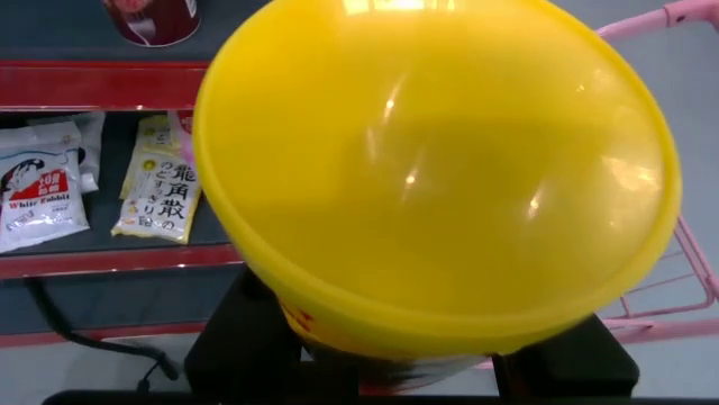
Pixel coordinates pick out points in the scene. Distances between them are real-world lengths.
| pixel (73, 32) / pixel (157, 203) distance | 0.413 meters. |
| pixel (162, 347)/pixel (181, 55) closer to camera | Pixel (181, 55). |
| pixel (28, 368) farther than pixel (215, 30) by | 0.657 meters. |
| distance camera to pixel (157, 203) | 0.663 meters. |
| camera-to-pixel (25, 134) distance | 0.660 meters. |
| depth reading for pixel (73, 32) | 0.298 meters. |
